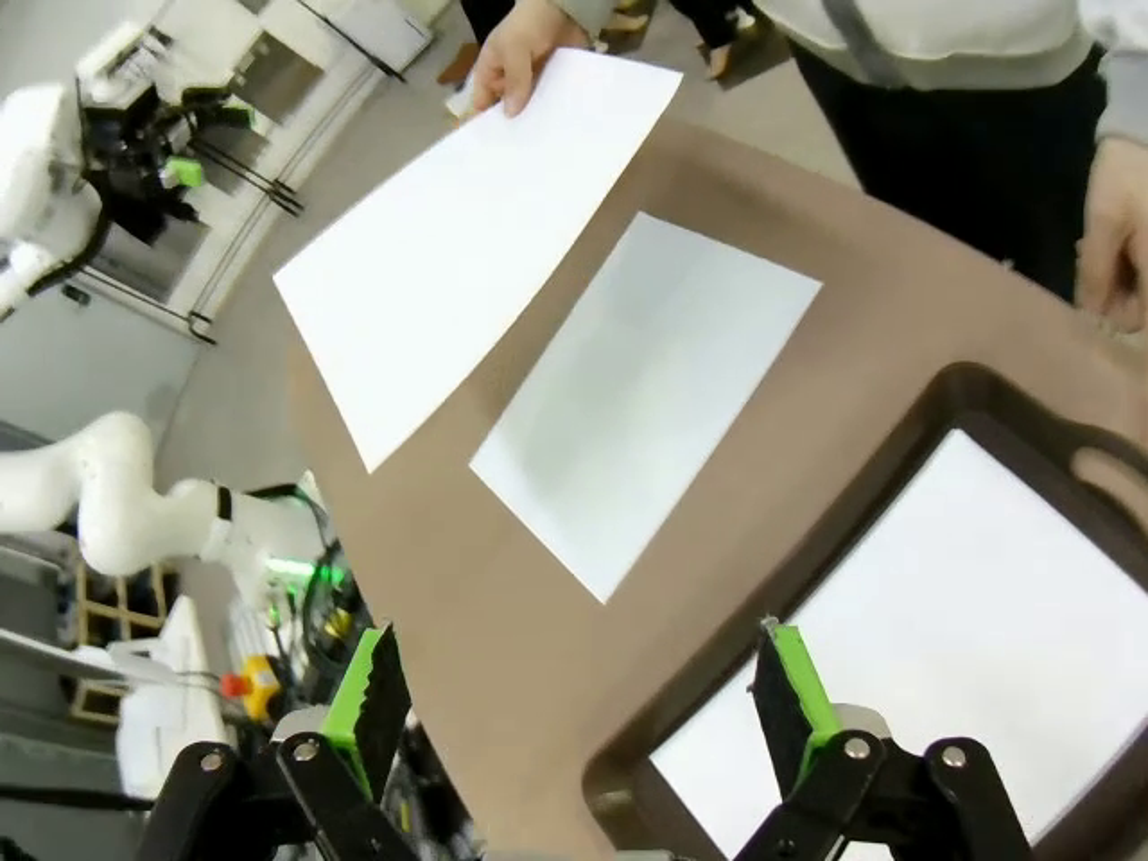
Operator: Of the white sheet at <974, 619> and the paper at <684, 321>, which one is farther from the camera?
Robot: the paper
Operator: What is the true length of the paper at <684, 321>, not its size in pixels?
Robot: 29.6 centimetres
Operator: How much distance lies between the white sheet at <974, 619> and the paper at <684, 321>, point to point?
Robot: 32.2 centimetres
